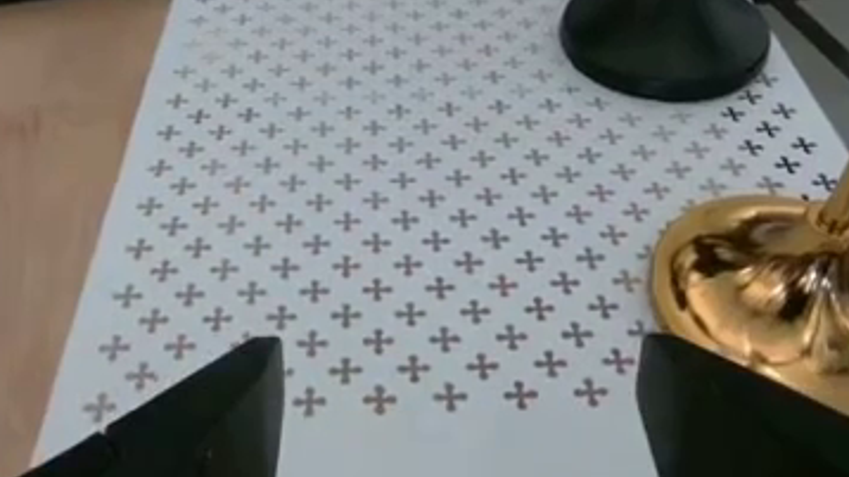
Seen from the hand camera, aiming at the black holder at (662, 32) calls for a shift up.
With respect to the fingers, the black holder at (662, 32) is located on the right.
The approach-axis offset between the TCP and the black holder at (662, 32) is 15.6 centimeters.
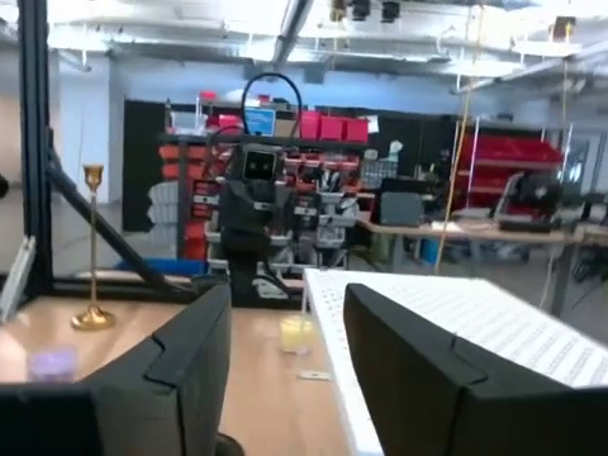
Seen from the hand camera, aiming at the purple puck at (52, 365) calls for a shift down.
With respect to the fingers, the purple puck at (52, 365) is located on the left.
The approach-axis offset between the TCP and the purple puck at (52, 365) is 26.5 centimeters.
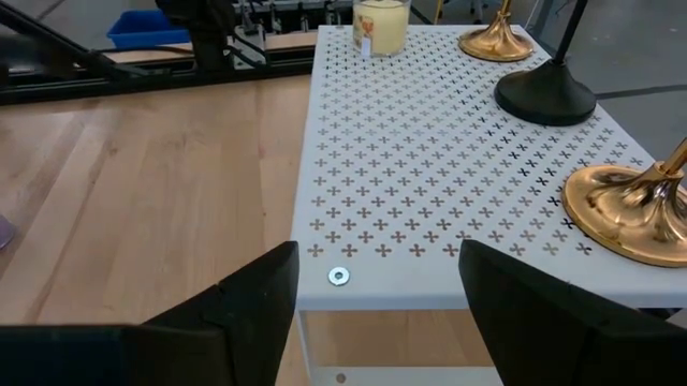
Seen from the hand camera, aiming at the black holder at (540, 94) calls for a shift up.
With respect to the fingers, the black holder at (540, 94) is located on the right.
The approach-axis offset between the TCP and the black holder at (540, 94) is 15.3 centimeters.
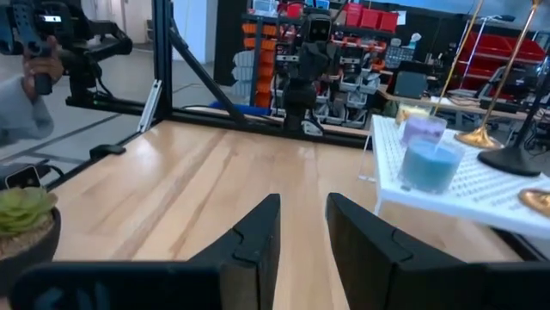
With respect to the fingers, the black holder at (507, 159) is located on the right.
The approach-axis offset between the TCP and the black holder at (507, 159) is 23.9 centimeters.
